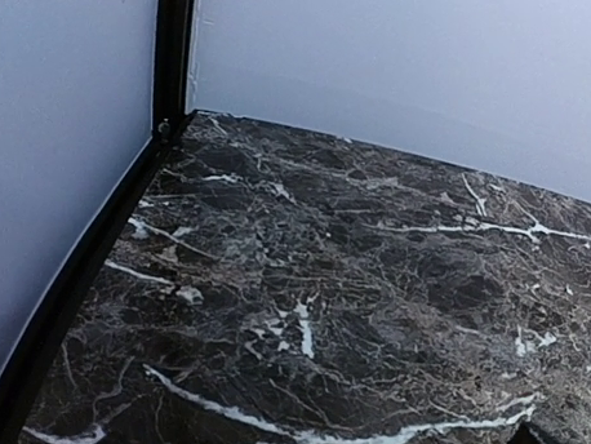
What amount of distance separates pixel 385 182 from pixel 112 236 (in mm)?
237

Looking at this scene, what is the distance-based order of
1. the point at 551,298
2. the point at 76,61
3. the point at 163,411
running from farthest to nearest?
the point at 551,298 > the point at 76,61 > the point at 163,411

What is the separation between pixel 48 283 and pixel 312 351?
187 mm

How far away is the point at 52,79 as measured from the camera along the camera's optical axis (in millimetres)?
239

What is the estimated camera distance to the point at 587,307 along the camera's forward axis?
308mm

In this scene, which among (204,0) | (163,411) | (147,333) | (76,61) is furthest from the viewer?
(204,0)

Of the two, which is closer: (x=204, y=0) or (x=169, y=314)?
(x=169, y=314)

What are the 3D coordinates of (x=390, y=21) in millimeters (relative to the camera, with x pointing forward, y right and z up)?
(401, 92, 198)

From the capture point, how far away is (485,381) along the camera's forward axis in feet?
0.790

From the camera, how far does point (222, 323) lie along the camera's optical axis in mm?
246

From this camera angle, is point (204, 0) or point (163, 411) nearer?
point (163, 411)

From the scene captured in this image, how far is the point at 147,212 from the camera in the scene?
307mm

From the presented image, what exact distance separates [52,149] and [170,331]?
0.468ft

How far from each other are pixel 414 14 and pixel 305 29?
11.0 centimetres

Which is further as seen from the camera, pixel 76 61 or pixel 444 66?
pixel 444 66

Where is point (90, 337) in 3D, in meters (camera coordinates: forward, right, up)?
(0.219, -0.112, -0.063)

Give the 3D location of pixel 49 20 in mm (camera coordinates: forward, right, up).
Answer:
(216, -146, 119)

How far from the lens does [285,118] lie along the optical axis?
1.565 ft

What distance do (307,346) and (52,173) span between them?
19.8 cm

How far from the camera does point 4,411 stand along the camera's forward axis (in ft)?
0.616

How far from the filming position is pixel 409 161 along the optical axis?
433 mm

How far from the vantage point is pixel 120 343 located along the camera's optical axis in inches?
8.71

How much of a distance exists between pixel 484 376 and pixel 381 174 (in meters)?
0.215
